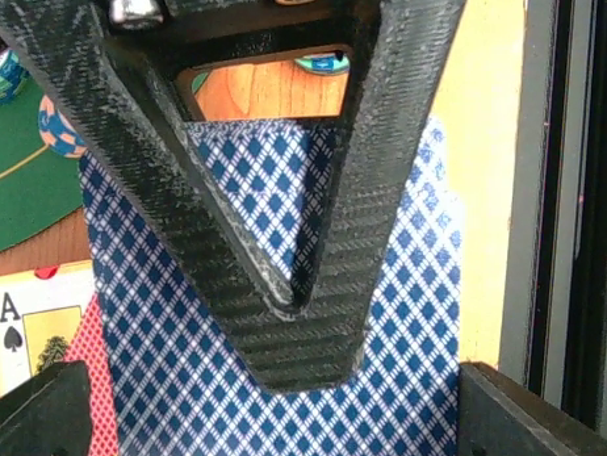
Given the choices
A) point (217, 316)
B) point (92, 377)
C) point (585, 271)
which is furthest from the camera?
point (585, 271)

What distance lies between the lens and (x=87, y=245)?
0.809ft

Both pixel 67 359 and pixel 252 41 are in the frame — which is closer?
pixel 252 41

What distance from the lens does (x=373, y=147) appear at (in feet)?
0.235

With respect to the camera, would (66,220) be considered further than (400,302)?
Yes

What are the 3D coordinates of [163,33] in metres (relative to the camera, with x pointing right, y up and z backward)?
(-0.020, 0.027, -0.070)

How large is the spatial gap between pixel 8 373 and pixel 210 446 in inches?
7.02

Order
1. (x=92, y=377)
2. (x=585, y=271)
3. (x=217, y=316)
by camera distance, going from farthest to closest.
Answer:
(x=585, y=271), (x=92, y=377), (x=217, y=316)

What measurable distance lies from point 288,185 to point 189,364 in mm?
37

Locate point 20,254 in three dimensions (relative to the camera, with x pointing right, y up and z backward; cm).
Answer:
(-14.3, -1.3, -24.9)

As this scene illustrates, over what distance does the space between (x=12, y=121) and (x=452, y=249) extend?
244 mm

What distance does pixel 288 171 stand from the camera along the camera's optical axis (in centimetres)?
8.4

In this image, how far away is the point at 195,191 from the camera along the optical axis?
0.073m

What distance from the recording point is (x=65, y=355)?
0.737 feet

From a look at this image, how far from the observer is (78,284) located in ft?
0.738

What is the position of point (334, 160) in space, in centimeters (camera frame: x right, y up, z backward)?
(0.5, 1.0, -7.9)

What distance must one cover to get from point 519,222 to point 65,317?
0.699 feet

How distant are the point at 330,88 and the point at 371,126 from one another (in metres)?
0.180

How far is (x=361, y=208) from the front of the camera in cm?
7.5

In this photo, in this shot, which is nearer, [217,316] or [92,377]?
[217,316]

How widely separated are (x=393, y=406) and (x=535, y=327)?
18.1 cm

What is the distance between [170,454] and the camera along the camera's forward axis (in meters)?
0.095

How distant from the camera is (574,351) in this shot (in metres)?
0.245
